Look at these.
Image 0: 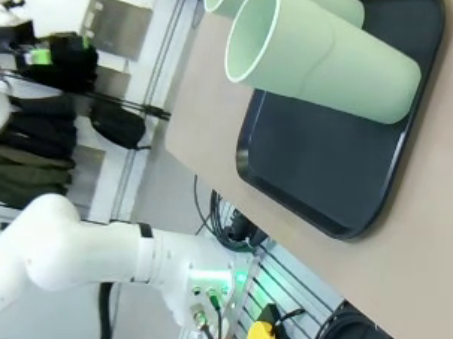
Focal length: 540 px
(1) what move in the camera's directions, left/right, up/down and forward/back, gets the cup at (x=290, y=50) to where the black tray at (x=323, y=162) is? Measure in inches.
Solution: right: 1.3 inches / down: 2.6 inches / forward: 7.5 inches
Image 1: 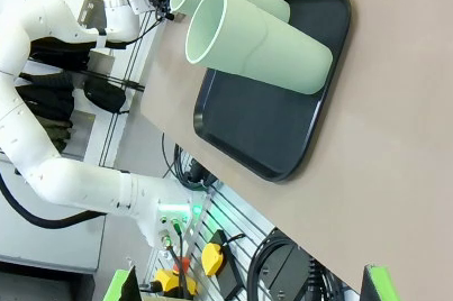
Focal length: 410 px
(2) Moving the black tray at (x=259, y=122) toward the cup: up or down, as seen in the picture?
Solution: up
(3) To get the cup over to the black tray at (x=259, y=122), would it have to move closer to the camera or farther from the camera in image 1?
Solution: farther
